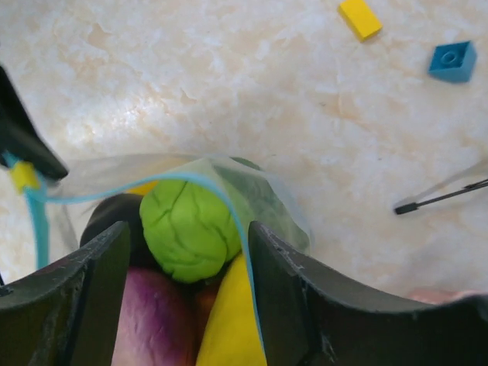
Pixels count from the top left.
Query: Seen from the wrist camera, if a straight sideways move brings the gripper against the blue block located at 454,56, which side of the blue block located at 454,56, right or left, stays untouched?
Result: right
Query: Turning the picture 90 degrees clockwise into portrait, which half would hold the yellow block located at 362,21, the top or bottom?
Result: bottom
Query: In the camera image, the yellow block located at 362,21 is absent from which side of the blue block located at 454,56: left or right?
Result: right
